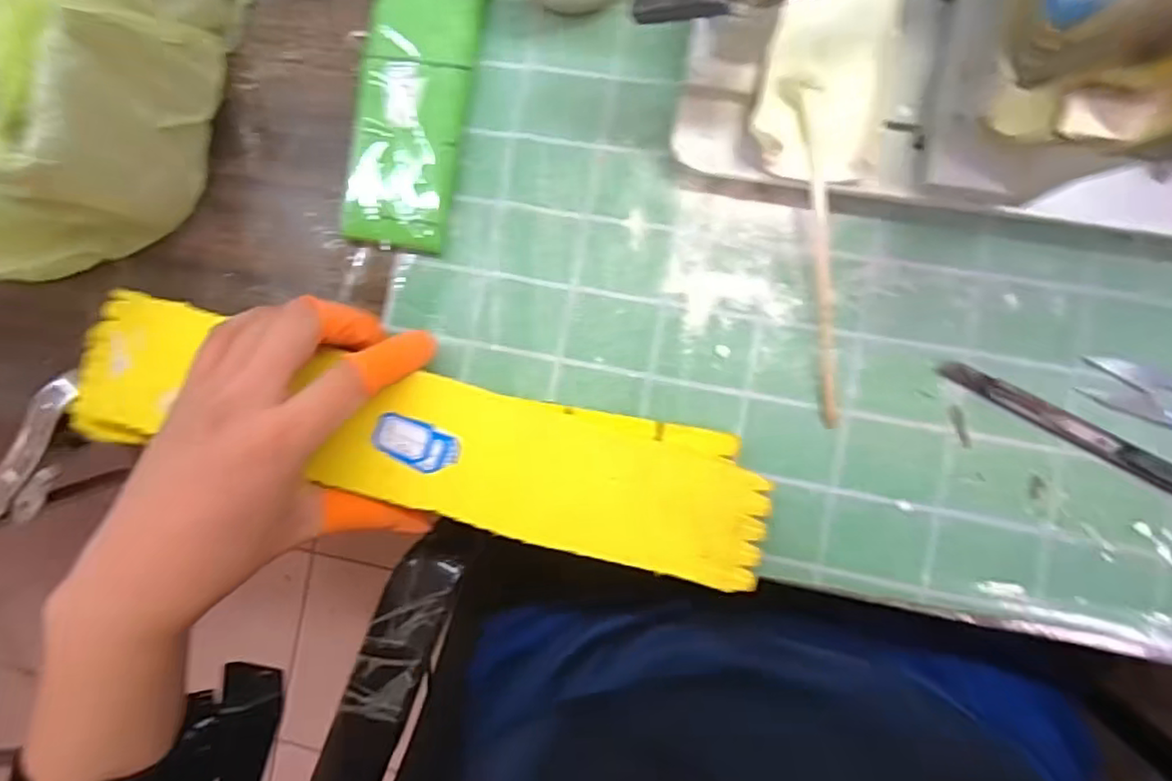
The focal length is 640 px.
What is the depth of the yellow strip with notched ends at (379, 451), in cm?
31.8
